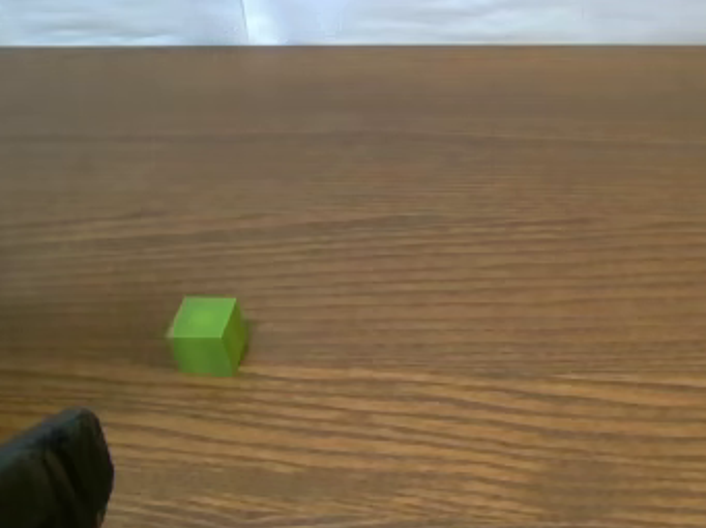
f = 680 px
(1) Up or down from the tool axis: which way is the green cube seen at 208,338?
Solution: down
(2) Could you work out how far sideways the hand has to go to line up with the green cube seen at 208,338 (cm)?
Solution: 11 left
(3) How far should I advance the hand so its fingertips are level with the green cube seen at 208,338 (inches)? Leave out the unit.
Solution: 7
